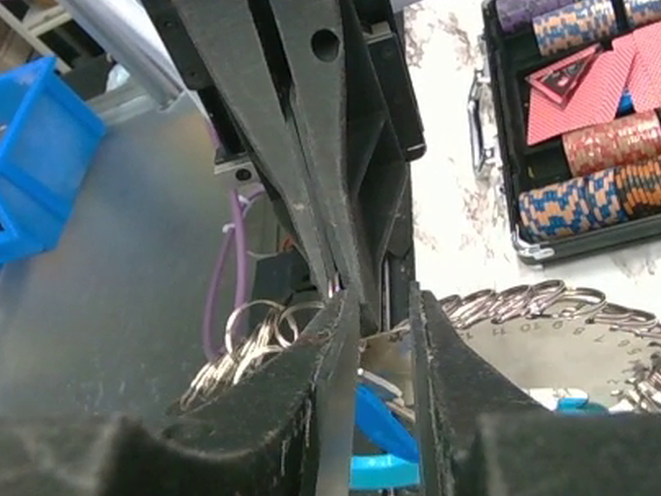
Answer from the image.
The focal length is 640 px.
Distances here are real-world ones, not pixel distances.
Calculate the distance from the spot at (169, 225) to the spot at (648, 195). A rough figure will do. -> 0.49 m
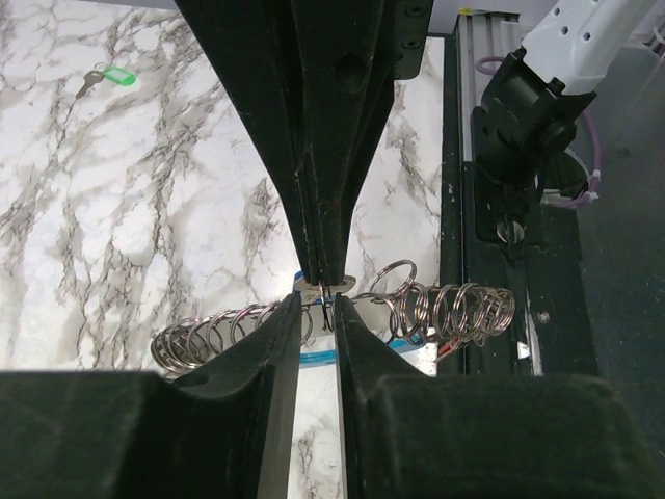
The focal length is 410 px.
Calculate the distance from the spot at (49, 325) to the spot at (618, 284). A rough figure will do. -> 0.58 m
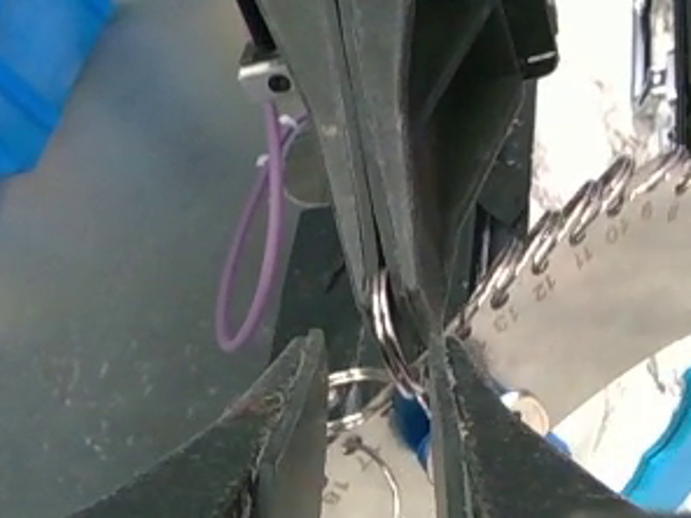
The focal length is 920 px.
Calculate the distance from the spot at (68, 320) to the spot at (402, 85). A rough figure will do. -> 0.55 m
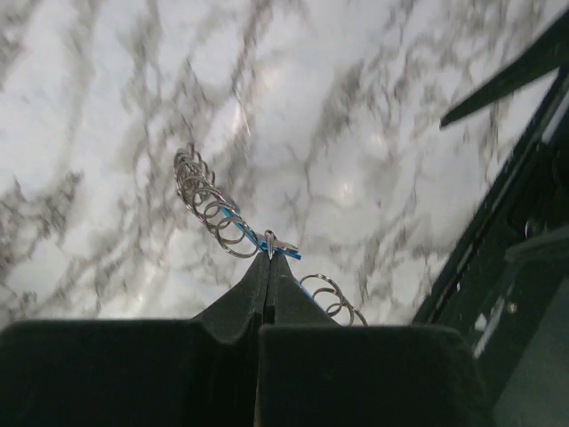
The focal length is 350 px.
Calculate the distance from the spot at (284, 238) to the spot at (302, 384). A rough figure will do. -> 0.34 m
